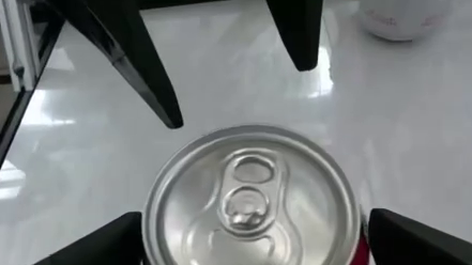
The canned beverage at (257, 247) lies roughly 1.8 centimetres from the fingertips.
